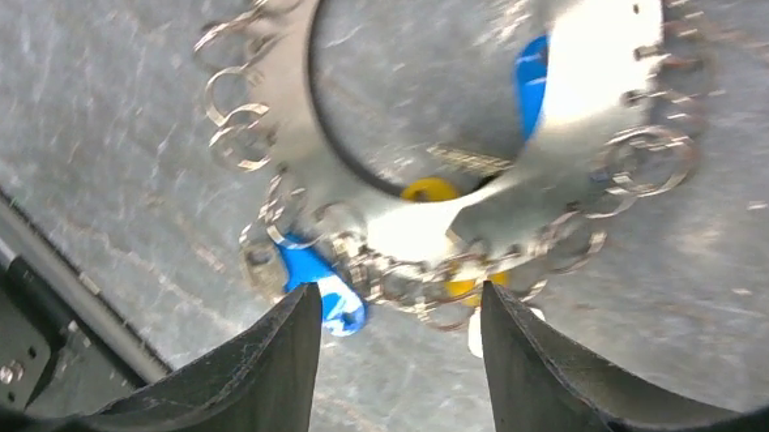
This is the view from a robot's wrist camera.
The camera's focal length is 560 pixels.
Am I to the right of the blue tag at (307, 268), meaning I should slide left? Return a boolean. True
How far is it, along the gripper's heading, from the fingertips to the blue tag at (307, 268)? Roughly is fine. 0.05 metres.
